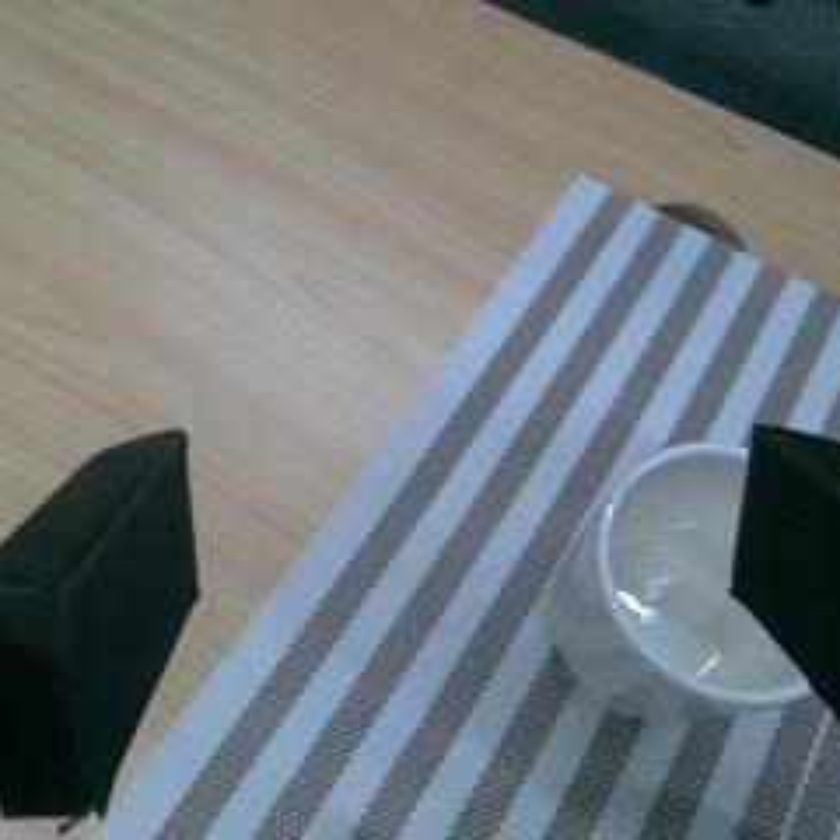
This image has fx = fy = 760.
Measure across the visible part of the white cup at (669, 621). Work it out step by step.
Actual span ≈ 5.8 cm
Endpoints: (630, 473), (694, 716)
Span in pixels = √((694 − 630)² + (716 − 473)²) = 251 px
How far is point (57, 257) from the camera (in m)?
0.295
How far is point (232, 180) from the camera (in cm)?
31.3
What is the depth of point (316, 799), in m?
0.216
